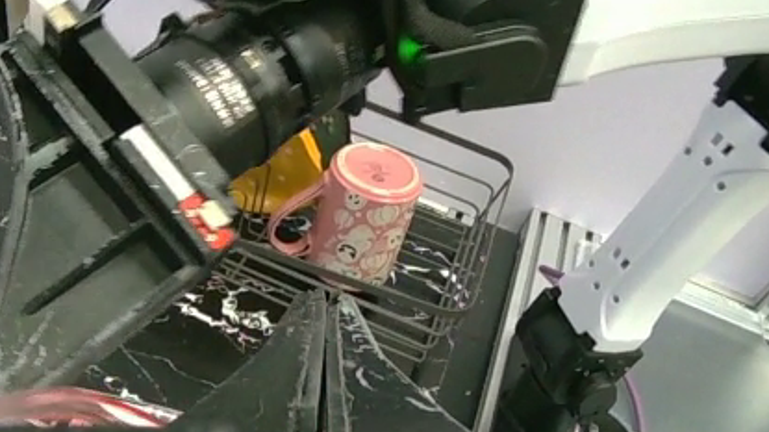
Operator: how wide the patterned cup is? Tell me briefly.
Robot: Just about 9.9cm.
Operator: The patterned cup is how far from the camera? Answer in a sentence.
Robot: That's 63.2cm.
